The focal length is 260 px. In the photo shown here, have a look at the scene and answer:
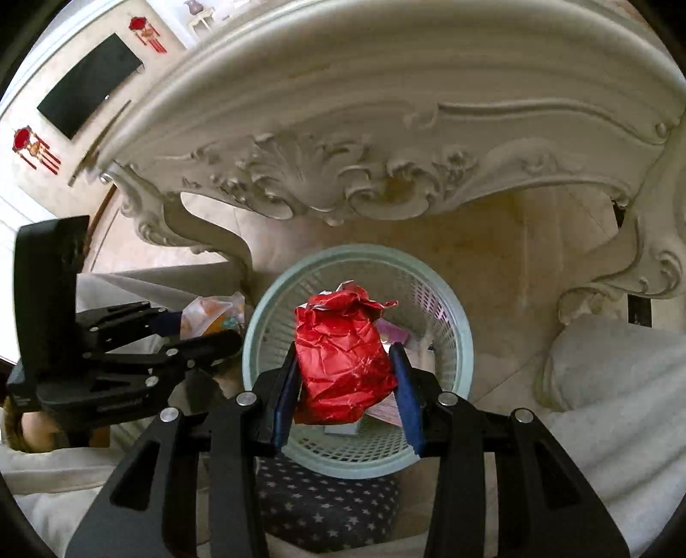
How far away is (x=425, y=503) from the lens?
344 millimetres

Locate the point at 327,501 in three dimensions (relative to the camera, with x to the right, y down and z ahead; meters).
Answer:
(-0.018, 0.200, 0.179)

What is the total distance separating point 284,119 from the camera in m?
0.141

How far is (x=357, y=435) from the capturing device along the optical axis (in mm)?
285

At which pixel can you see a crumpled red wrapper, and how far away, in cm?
[343, 352], 10.4 cm

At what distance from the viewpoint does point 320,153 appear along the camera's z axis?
0.563 feet

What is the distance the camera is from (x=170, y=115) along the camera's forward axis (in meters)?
0.114

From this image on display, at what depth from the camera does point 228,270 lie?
52.4cm

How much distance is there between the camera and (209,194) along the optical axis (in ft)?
0.932

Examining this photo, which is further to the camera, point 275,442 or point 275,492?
point 275,492

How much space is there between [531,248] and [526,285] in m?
0.082

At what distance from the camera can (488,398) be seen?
37.6 centimetres

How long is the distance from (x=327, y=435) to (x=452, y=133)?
327mm

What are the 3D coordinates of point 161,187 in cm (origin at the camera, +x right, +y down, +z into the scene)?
(-28.2, -14.4, 30.6)

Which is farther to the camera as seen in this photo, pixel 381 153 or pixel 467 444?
pixel 381 153

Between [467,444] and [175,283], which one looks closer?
[467,444]

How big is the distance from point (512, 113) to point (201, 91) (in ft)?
0.576

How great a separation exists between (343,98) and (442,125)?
6.1 cm
